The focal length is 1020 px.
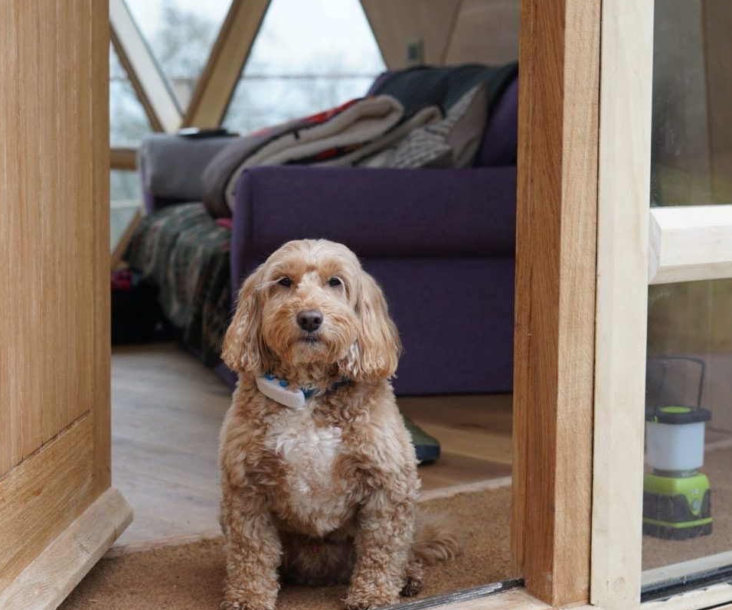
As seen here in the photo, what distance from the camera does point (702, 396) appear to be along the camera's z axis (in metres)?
1.66

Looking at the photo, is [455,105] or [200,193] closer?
[455,105]

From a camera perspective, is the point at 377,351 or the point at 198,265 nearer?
the point at 377,351

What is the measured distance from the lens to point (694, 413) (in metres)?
1.65

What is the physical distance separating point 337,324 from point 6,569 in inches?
22.8

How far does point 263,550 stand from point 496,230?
189cm

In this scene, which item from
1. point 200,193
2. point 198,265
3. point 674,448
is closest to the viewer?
point 674,448

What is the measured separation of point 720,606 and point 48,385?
3.60 feet

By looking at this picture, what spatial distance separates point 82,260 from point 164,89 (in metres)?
5.23

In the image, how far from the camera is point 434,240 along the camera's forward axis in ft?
10.7

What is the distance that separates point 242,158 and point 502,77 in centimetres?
96

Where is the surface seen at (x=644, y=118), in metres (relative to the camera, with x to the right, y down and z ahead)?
(0.40, -0.27, 1.46)

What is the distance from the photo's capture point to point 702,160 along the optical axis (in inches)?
63.3

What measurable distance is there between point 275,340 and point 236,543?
34 cm

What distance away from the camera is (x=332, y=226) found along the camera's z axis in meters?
3.08

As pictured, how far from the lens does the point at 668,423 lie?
1.61 meters

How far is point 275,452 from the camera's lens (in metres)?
1.58

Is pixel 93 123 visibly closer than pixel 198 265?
Yes

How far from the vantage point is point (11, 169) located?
1.36 meters

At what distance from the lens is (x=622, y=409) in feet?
4.86

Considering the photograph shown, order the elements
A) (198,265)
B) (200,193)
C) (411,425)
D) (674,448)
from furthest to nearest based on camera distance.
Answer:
(200,193) > (198,265) > (411,425) > (674,448)

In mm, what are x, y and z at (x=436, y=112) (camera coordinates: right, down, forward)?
(249, -679, 3598)

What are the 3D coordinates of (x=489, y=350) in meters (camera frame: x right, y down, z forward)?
(0.42, 0.15, 3.44)
